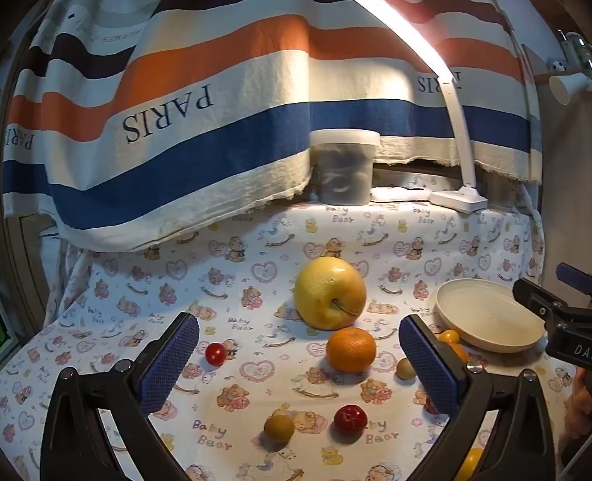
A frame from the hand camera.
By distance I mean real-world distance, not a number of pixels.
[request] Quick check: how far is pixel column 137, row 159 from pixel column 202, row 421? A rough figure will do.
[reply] Just about 0.29 m.
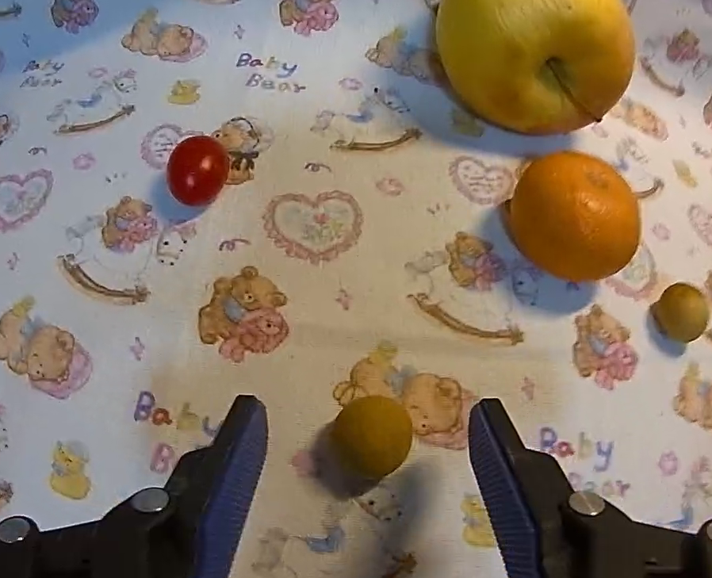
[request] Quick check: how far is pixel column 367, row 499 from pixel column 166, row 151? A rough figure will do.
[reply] Just about 0.15 m.
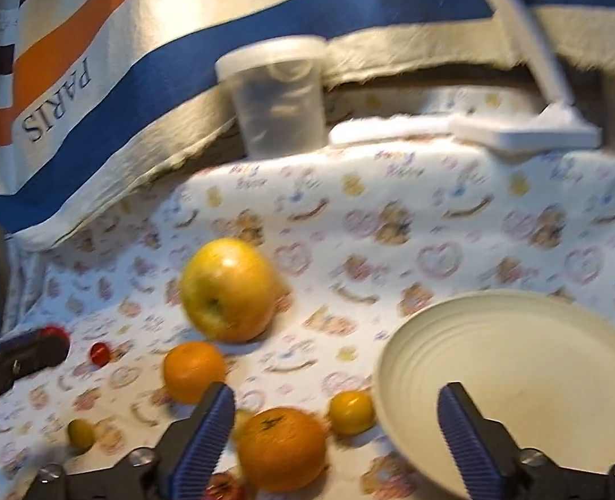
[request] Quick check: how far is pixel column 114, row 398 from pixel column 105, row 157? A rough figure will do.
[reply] Just about 0.23 m.
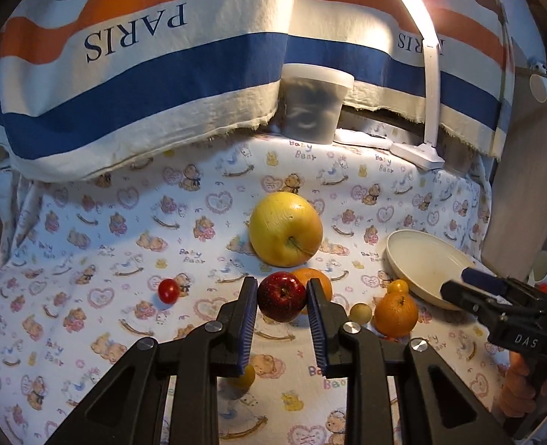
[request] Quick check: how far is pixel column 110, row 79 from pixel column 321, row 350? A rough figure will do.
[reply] Just about 0.29 m.
